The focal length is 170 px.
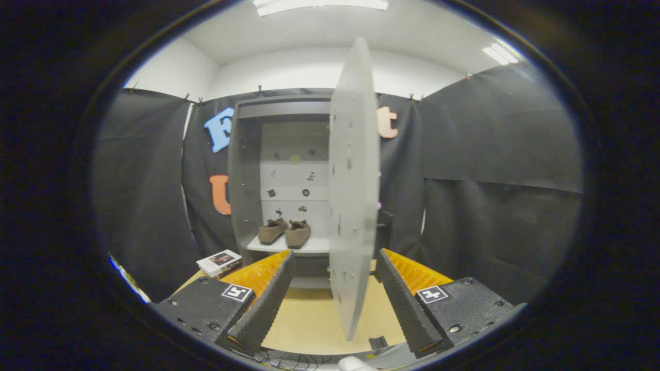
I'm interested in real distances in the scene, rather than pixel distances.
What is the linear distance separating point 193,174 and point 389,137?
148.8 cm

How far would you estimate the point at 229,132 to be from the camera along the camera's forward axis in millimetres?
974

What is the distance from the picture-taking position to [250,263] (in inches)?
22.74

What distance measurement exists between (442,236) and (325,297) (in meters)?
0.82

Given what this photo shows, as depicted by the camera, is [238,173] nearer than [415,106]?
Yes

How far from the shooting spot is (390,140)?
43.21 inches

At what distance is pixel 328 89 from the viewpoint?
41.45 inches

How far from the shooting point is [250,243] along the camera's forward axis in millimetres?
586

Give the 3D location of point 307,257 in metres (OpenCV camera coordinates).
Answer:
(-0.153, 0.447, 0.830)

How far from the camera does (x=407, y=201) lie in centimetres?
110.3

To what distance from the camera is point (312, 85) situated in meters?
1.04

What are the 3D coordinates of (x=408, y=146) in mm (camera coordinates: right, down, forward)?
(534, -339, 1098)

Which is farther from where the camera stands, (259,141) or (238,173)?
(259,141)

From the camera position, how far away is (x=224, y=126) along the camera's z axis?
3.160 feet

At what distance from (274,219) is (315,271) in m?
0.37

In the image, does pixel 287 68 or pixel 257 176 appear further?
pixel 287 68

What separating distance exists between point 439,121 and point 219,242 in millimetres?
1801

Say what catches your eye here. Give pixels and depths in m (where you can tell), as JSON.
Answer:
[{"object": "desk", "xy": [309, 319]}, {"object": "shoe cabinet", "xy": [245, 175], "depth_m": 0.611}]
